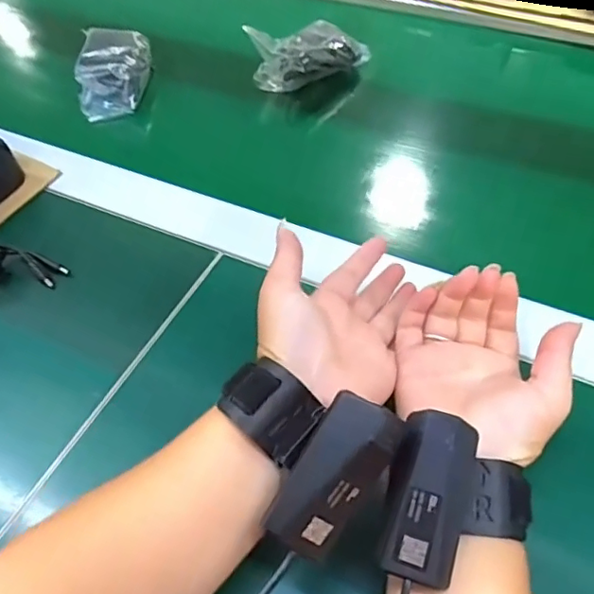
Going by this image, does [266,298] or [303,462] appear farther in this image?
[266,298]

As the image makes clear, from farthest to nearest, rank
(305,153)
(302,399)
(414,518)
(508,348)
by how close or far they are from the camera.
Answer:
1. (305,153)
2. (508,348)
3. (302,399)
4. (414,518)

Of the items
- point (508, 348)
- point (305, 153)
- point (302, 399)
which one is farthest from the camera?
point (305, 153)

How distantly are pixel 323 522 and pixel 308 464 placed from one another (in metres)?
0.02

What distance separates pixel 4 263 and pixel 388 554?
361 millimetres

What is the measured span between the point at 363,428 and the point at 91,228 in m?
0.32

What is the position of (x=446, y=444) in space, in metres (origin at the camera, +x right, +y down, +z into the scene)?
(0.063, 0.062, 0.240)

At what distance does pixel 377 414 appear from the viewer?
237 mm

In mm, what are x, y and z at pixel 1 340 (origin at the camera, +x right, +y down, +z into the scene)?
(-218, 32, 419)

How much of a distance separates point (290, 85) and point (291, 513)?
471 mm

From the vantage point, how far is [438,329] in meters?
0.35

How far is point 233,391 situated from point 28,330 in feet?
0.74

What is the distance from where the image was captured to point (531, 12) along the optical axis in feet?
2.21

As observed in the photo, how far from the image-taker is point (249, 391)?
0.895 ft

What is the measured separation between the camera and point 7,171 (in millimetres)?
490

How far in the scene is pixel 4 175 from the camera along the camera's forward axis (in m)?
0.49

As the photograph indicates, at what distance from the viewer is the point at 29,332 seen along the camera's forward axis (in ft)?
1.39

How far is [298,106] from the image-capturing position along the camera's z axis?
62.1 centimetres

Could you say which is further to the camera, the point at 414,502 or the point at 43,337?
the point at 43,337

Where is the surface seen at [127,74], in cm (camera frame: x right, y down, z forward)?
(-17.7, -23.2, 59.2)

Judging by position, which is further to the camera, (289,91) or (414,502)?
(289,91)

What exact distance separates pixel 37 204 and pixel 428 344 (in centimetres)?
36.2

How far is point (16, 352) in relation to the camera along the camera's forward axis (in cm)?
41.7
